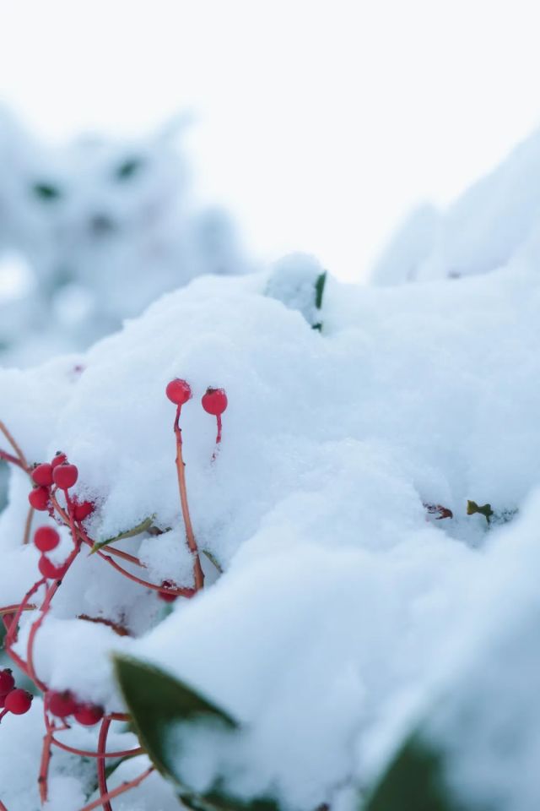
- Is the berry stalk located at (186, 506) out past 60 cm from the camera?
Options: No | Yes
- No
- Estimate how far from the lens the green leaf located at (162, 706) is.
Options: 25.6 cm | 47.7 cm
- 25.6 cm
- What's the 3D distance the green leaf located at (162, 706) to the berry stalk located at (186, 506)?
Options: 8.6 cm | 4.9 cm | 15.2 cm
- 8.6 cm
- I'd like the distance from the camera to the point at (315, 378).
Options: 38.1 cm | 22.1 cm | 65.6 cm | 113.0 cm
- 38.1 cm
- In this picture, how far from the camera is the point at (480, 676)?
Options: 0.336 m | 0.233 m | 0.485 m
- 0.233 m
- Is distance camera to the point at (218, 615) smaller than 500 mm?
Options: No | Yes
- Yes
